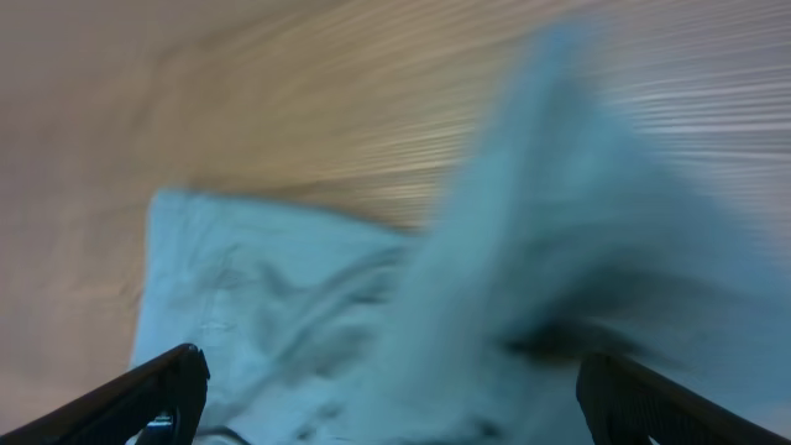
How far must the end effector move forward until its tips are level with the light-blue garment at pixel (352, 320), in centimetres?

17.9 centimetres

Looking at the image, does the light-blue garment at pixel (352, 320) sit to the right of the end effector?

no

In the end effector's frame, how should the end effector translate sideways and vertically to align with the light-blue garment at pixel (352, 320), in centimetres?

3.2 centimetres left and 12.8 centimetres down

